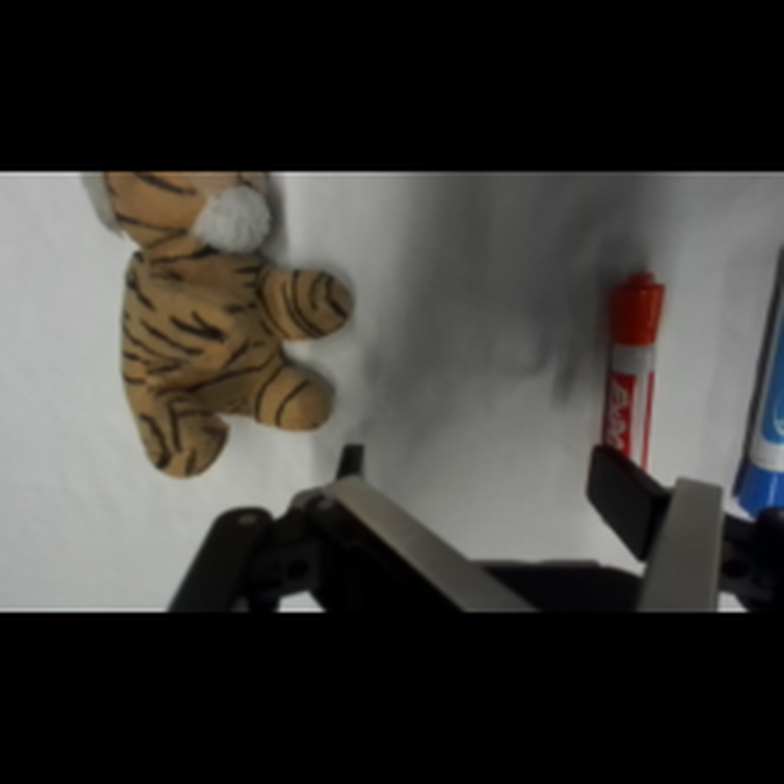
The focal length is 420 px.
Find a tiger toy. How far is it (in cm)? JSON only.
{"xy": [208, 323], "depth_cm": 14.1}
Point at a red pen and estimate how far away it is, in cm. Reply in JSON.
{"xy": [635, 309], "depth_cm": 18.1}
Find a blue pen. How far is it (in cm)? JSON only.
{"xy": [764, 474], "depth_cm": 20.3}
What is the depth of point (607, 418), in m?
0.205
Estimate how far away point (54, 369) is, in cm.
23.0
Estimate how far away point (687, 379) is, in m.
0.202
